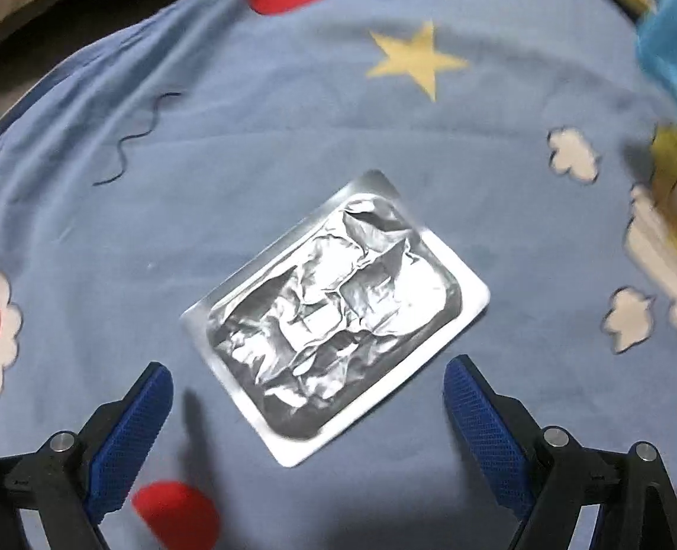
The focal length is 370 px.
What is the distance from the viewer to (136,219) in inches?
5.59

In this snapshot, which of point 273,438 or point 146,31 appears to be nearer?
point 273,438

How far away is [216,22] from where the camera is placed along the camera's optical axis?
0.157m

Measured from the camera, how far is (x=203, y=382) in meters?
0.125

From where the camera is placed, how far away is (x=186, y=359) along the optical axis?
0.127 metres

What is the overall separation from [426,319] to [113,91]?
192 millimetres

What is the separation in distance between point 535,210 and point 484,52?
91 mm

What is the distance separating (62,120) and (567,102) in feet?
0.901

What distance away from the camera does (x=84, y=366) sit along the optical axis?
12.5 cm

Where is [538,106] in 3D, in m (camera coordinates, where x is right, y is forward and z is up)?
(0.101, 0.147, 0.082)

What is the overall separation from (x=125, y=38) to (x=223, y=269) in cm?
16.5

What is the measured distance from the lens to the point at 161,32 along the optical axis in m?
0.154

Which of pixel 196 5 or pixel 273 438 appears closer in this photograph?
pixel 273 438

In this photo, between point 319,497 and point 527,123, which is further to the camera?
point 527,123

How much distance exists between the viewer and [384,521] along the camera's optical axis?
11.2 cm

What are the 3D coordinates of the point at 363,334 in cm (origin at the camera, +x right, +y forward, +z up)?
(0.9, 12.5, -2.0)

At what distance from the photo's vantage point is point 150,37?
0.155 metres

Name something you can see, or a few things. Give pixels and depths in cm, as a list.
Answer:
- crumpled foil packet (340,312): 12.7 cm
- sheet (250,123): 15.1 cm
- blue cartoon-print cloth (204,183): 14.5 cm
